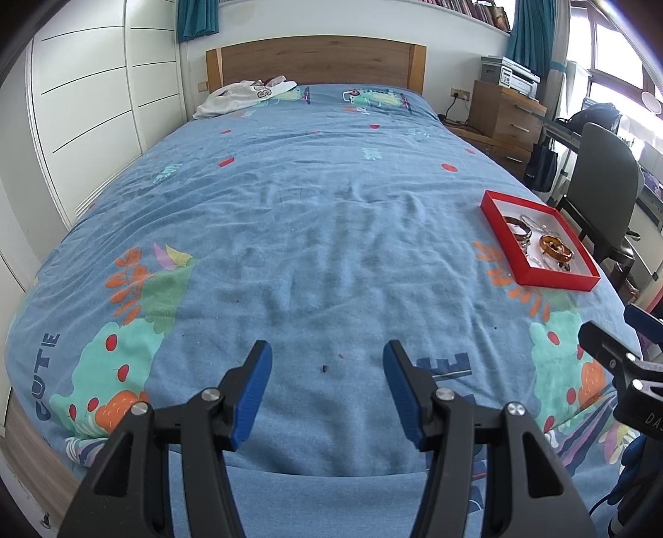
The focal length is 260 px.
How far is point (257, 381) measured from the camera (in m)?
0.092

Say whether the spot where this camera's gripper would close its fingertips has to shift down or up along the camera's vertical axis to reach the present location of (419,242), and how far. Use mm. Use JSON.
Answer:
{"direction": "up", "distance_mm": 84}

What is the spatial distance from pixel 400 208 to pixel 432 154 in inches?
14.82

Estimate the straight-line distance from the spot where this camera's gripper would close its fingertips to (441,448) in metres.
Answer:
0.085

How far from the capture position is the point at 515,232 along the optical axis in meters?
0.369

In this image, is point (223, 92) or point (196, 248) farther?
point (223, 92)

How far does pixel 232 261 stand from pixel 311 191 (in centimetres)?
18.8

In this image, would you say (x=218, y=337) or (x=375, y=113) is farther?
(x=375, y=113)

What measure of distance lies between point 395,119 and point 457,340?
1064mm

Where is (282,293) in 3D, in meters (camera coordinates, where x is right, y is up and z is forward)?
(-0.050, -0.016, 0.278)

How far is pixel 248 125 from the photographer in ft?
2.721

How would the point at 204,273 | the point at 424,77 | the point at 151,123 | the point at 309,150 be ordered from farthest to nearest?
the point at 424,77
the point at 151,123
the point at 309,150
the point at 204,273

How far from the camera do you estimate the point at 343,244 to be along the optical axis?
1.070 ft

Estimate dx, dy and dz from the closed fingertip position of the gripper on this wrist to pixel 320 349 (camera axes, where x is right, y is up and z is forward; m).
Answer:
(-0.007, -0.031, 0.100)

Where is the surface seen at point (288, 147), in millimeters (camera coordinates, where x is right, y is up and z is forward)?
(-101, 333, 582)

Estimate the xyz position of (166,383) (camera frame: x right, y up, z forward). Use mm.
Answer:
(-158, -102, 197)

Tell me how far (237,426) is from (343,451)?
0.477 ft

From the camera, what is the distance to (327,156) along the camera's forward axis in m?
0.535

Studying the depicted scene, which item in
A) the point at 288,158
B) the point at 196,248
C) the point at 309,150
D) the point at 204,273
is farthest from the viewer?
the point at 309,150

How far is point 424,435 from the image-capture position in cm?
6.2

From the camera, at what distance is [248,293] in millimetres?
277

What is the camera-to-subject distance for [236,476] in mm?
147

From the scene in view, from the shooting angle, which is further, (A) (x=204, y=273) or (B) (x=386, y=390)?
(A) (x=204, y=273)

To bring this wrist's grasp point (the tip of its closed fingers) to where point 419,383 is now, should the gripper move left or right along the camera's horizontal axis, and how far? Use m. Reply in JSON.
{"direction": "right", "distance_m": 0.033}

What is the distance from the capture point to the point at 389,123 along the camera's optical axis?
2.779 ft

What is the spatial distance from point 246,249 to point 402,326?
21.5 cm

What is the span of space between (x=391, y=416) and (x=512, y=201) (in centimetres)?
46.3
